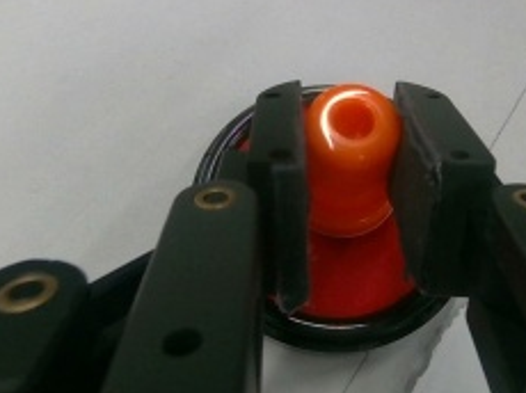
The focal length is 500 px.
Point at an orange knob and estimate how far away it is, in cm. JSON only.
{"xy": [351, 115], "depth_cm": 10.4}
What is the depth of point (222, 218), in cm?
7.0
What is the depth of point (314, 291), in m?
0.111
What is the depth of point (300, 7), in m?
0.163
